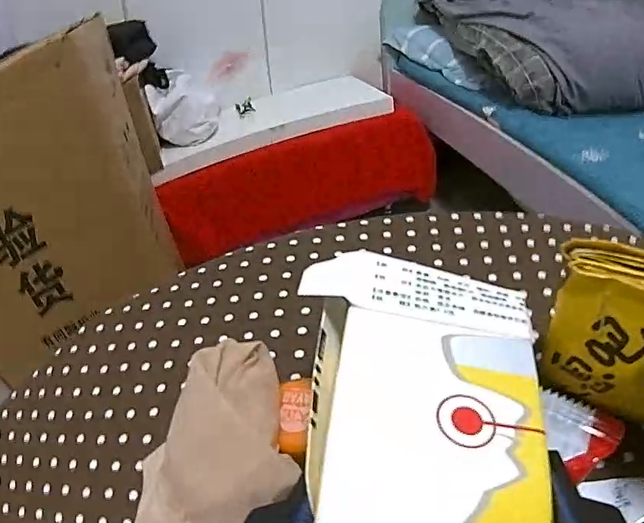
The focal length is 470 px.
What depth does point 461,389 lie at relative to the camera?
0.341 ft

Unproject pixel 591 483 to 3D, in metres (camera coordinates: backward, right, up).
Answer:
(-0.112, 0.080, -0.066)

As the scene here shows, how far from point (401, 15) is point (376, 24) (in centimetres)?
8.5

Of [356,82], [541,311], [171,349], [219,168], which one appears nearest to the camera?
[541,311]

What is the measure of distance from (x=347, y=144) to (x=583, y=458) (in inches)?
46.61

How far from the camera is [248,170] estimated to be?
3.874 ft

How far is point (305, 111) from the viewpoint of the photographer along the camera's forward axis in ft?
4.127

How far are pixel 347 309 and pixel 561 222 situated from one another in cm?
15.9

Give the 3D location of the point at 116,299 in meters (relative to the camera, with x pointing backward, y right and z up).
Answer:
(-0.846, -0.403, -0.055)

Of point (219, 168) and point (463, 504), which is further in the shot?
point (219, 168)

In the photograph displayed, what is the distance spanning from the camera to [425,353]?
11.2 cm

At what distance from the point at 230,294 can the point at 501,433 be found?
0.151m

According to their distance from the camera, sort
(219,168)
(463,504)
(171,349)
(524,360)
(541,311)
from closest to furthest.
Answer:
1. (463,504)
2. (524,360)
3. (541,311)
4. (171,349)
5. (219,168)

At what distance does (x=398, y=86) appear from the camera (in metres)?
1.453

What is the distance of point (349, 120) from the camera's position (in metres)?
1.246

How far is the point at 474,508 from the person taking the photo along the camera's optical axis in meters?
0.082

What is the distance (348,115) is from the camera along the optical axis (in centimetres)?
124.3

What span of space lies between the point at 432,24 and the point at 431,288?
1.443 metres

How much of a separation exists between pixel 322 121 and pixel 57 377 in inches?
44.20

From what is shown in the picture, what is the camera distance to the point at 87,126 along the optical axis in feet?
2.165

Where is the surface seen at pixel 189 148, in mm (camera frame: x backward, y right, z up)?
(-1189, -360, 306)

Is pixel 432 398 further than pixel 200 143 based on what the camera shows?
No

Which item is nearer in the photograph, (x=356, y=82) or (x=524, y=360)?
(x=524, y=360)
